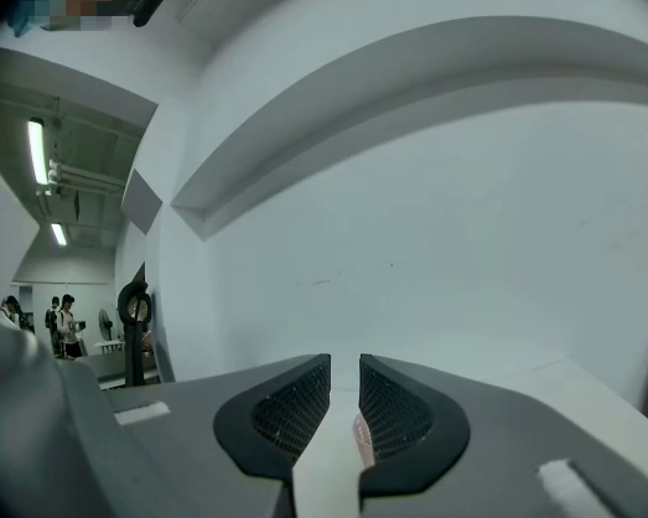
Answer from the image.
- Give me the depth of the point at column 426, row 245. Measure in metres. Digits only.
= 0.344
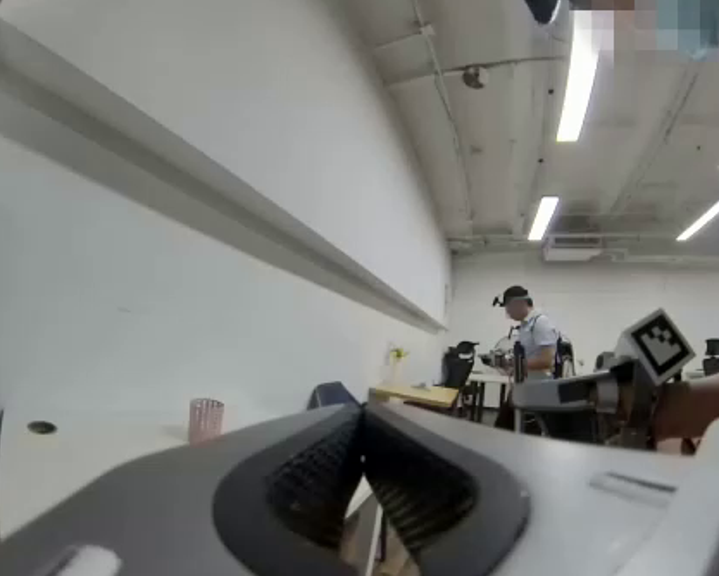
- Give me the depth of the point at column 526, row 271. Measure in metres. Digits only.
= 4.515
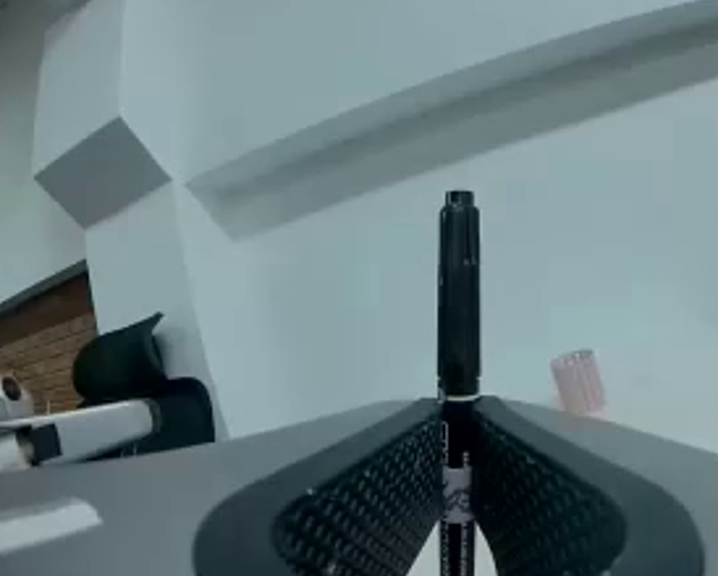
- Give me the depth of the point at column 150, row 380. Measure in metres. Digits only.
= 0.847
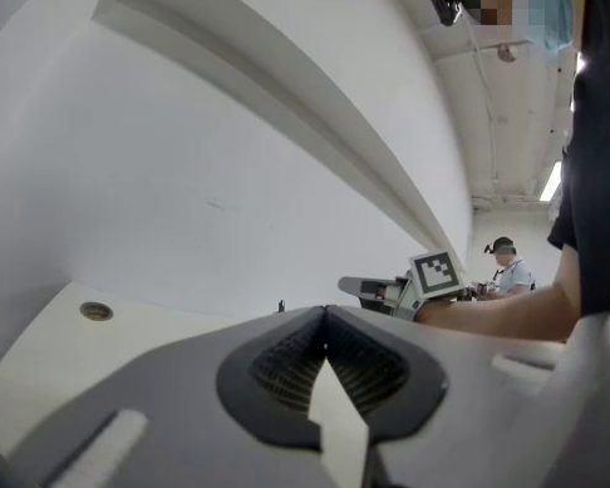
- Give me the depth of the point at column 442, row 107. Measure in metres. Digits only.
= 1.233
